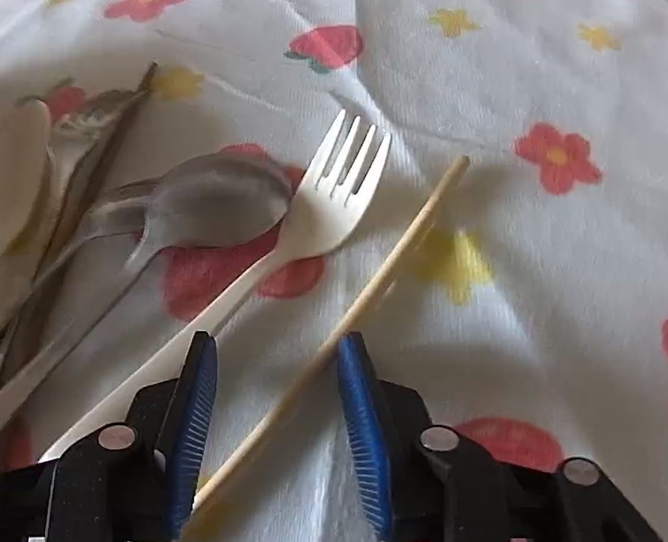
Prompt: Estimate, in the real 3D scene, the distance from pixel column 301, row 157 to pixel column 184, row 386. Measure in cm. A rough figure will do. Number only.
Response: 10

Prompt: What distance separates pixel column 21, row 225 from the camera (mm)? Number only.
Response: 156

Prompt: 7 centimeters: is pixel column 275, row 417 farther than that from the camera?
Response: yes

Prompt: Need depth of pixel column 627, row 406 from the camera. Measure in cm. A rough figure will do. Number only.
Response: 12

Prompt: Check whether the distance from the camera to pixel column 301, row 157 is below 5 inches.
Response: no

